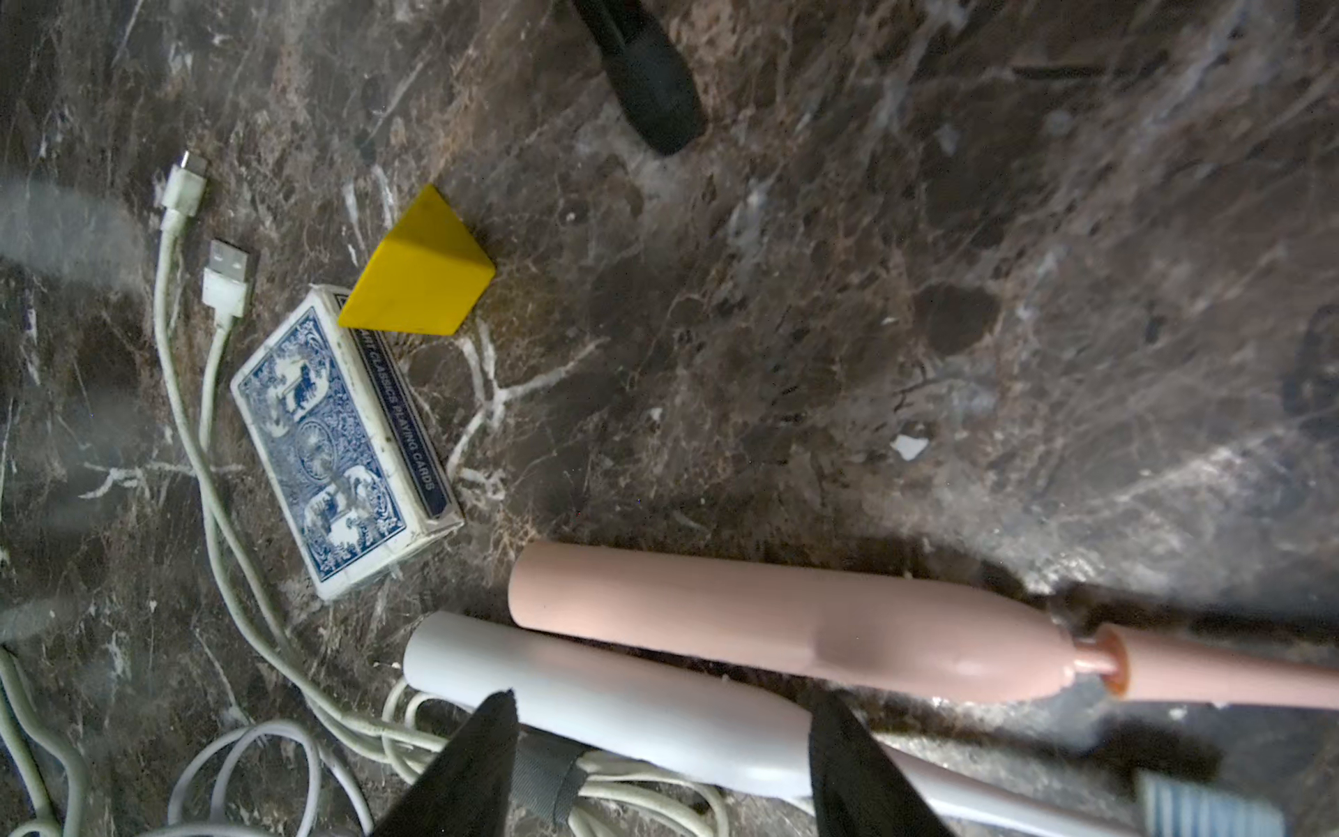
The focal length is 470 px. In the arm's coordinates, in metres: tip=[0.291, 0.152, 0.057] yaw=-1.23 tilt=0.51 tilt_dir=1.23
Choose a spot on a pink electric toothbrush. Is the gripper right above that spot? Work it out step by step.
Pink electric toothbrush: pixel (899, 635)
Going straight down, the gripper lands at: (709, 626)
Offset right in the picture ≈ 0.044 m
Offset up in the picture ≈ 0.007 m
Picture right, in the arm's axes = (cos(yaw), sin(yaw)) = (cos(-1.23), sin(-1.23)) = (0.334, -0.942)
Picture up, in the arm's axes = (-sin(yaw), cos(yaw)) = (0.942, 0.334)
Move = offset right * picture right + offset up * picture up = 0.044 * (0.334, -0.942) + 0.007 * (0.942, 0.334) = (0.021, -0.039) m
Target = tip + move = (0.291, 0.152) + (0.021, -0.039) = (0.312, 0.113) m
Length of the move = sqrt(0.021^2 + (-0.039)^2) = 0.044 m
Lined up (within 0.02 m)? 0.044 >= 0.02, so no
